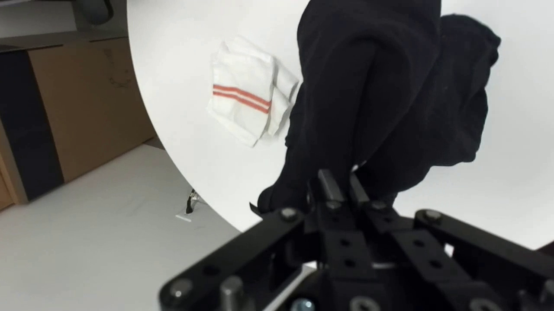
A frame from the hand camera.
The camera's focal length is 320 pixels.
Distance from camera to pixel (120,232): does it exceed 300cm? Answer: Nope
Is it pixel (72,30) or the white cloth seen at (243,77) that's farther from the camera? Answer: Pixel (72,30) is further away.
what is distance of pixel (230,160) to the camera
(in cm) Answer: It's roughly 73.8cm from the lens.
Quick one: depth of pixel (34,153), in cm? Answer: Depth: 118.2cm.
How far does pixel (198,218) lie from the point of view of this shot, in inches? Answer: Somewhere near 48.6in.
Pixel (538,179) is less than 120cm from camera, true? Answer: Yep
